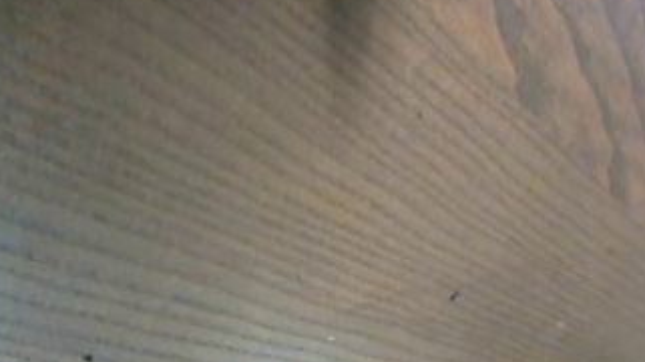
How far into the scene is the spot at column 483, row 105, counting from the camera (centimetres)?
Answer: 18.8
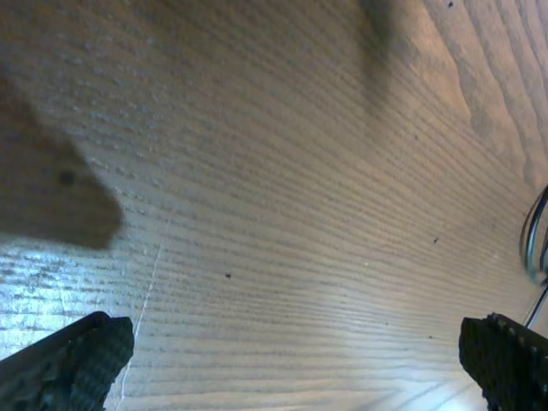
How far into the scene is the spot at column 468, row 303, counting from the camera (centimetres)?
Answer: 27.9
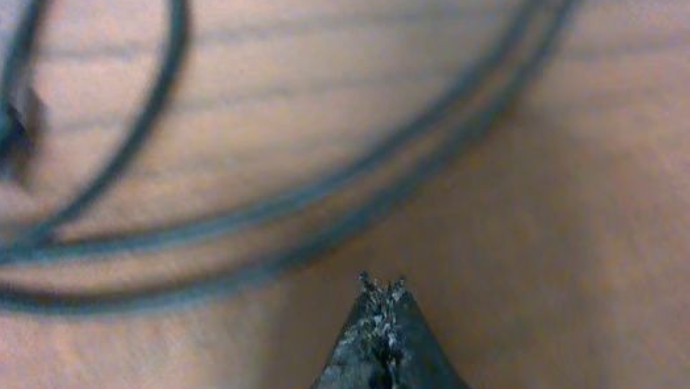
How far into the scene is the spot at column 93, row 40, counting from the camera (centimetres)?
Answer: 12.9
